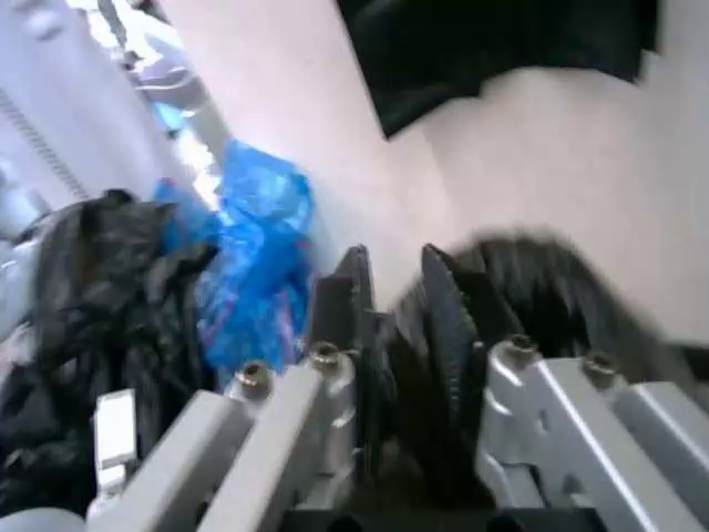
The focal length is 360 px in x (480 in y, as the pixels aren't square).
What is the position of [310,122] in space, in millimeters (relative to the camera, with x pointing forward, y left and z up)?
(622, 66, 188)

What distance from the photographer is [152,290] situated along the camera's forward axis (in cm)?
75.3

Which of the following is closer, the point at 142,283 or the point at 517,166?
the point at 517,166

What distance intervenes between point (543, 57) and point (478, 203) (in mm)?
190

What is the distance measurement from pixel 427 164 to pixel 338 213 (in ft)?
0.758

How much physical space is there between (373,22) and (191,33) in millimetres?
426

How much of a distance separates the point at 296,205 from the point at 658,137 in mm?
552

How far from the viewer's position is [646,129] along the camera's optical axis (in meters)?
0.372

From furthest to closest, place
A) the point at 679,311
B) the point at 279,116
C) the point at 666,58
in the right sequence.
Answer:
1. the point at 279,116
2. the point at 679,311
3. the point at 666,58

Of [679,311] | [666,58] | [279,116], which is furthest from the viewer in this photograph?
[279,116]

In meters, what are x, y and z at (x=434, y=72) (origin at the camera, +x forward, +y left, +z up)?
(0.408, -0.098, 0.166)

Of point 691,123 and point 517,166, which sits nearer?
point 691,123

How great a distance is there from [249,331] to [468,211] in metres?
0.443

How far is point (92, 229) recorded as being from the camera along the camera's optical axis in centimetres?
78.3

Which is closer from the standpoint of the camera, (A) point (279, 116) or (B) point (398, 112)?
(B) point (398, 112)

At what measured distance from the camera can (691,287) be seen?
1.436 feet

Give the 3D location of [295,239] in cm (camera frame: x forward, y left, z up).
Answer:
(73.9, 11.0, 4.2)

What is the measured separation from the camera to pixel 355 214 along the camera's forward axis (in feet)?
2.301

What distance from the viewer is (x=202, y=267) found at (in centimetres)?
79.7

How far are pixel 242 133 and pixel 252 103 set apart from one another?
0.082m

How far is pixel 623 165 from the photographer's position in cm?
40.3

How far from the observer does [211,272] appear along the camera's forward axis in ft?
2.369

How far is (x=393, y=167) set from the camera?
584 millimetres
